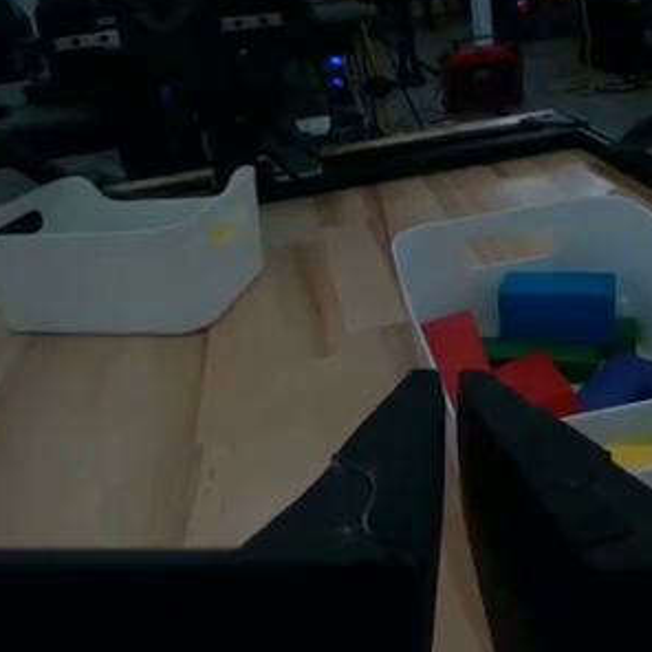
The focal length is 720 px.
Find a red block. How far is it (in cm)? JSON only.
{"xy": [531, 375], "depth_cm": 34.0}
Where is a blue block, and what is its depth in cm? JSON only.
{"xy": [556, 305], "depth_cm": 38.3}
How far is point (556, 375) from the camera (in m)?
0.336
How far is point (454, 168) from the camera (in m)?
0.761
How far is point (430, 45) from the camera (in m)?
5.008
